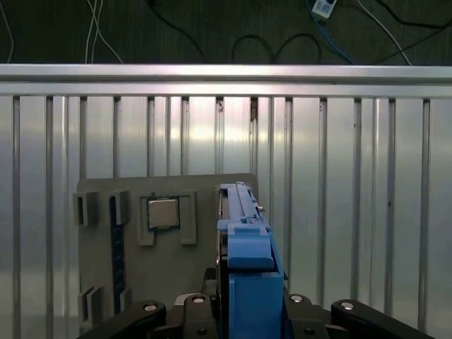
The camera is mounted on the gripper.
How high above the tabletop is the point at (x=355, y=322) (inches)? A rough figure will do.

9 in

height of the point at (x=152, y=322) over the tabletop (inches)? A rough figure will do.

9 in

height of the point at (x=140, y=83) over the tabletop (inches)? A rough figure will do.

0 in

